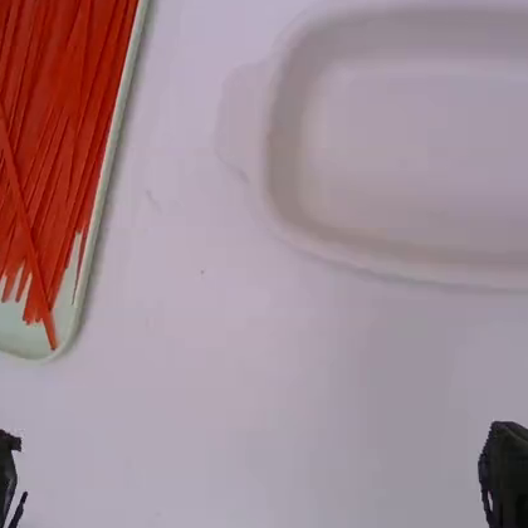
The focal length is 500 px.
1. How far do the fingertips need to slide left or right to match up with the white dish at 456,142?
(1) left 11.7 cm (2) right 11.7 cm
(2)
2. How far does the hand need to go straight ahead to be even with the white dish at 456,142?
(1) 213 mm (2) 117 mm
(1)
